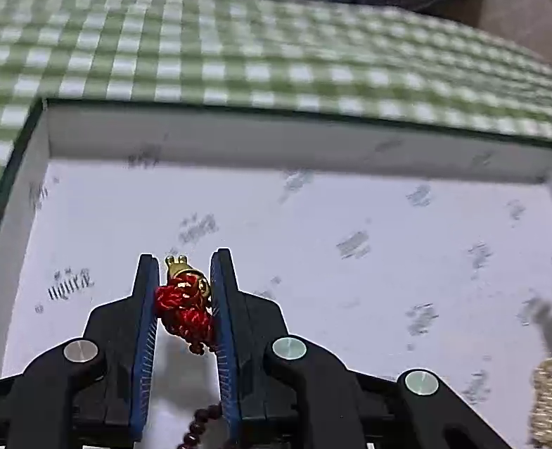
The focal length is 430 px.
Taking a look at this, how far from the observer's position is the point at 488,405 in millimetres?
166

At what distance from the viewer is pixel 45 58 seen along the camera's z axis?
0.231 m

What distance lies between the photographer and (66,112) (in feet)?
0.562

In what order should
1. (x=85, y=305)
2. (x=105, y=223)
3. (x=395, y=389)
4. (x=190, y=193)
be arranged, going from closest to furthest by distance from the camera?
1. (x=395, y=389)
2. (x=85, y=305)
3. (x=105, y=223)
4. (x=190, y=193)

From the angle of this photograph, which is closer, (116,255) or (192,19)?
(116,255)

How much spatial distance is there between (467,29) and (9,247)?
0.526 meters

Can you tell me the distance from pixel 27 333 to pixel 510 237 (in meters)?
0.250

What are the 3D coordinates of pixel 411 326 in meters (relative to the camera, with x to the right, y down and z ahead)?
(0.061, 0.046, 0.182)

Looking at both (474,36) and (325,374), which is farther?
(474,36)

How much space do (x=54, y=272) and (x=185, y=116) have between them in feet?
0.293

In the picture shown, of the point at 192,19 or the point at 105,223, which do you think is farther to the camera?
the point at 192,19

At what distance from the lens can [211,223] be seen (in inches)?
7.41

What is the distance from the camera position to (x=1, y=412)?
0.062 m

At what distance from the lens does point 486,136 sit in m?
0.234

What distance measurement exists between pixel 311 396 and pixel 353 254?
0.129m

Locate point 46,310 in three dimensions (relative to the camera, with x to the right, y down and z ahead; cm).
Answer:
(-8.4, 3.5, 14.4)

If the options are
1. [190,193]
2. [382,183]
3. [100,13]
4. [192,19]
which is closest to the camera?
[190,193]

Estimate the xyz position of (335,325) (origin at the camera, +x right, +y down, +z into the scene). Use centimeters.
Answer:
(2.5, 4.1, 17.4)

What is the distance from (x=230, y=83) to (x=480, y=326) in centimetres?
20.0

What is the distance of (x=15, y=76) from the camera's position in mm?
215

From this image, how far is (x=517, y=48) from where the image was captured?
1.583 ft

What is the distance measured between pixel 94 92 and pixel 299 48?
0.505 ft

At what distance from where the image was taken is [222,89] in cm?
25.2
